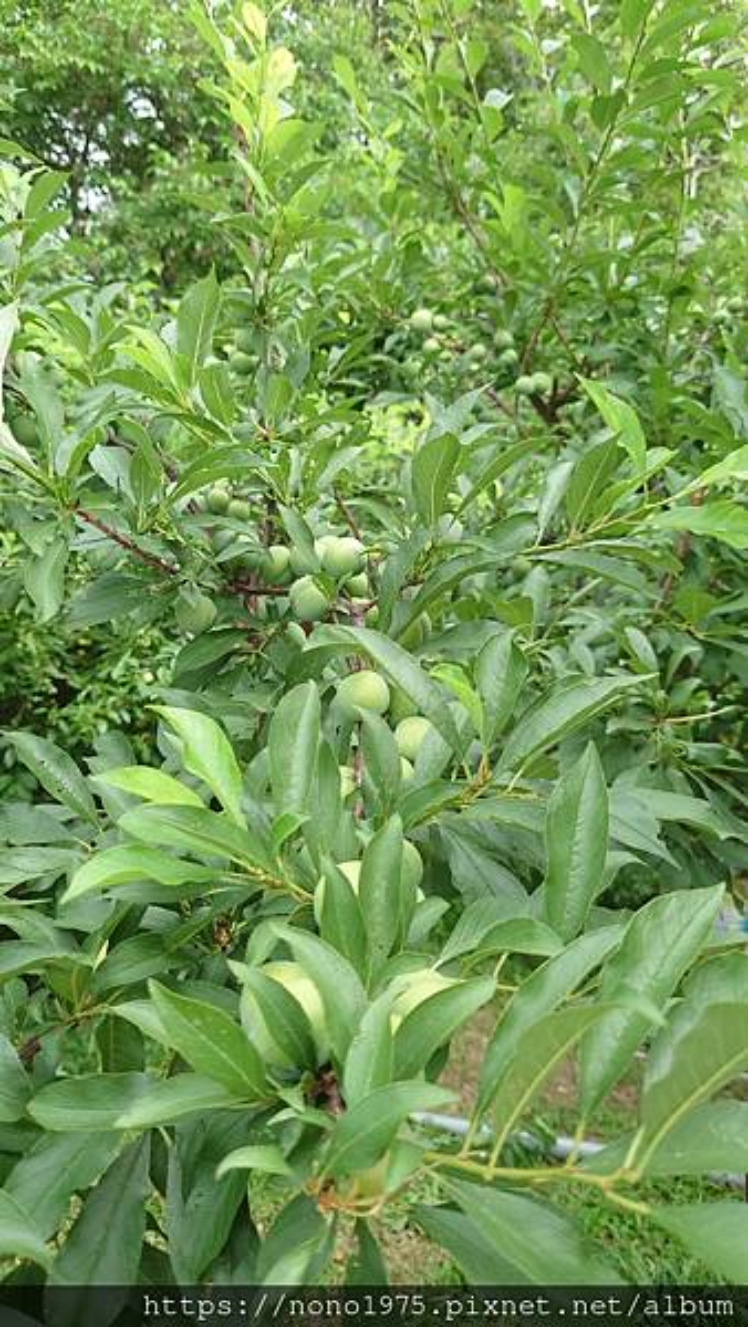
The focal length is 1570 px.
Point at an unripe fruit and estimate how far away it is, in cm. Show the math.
Pixel: (306, 1002)
Opposite edges: (284, 960), (288, 1067)
Size in the image = sqrt((288 - 284)^2 + (1067 - 960)^2) = 107 px
Actual size: about 4.3 cm
Depth = focal length * actual size / size in the image = 1570 * 4.3 / 107 = 63.1 cm
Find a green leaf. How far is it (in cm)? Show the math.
Pixel: (645, 976)
Opposite edges: (583, 1109), (693, 890)
Size in the image = sqrt((693 - 583)^2 + (1109 - 890)^2) = 245 px
Actual size: about 9.3 cm
Depth = focal length * actual size / size in the image = 1570 * 9.3 / 245 = 59.6 cm
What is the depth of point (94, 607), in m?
0.936
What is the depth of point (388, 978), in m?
0.635
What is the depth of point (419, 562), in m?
0.932
